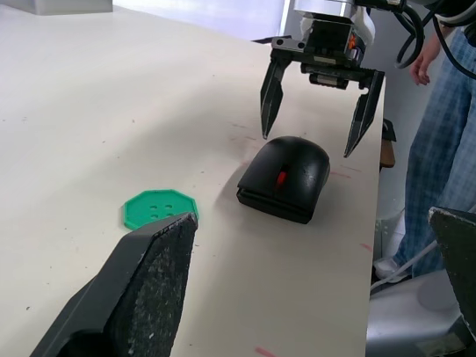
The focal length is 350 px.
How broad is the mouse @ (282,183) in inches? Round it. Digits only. 2
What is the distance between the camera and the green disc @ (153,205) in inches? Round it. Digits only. 9
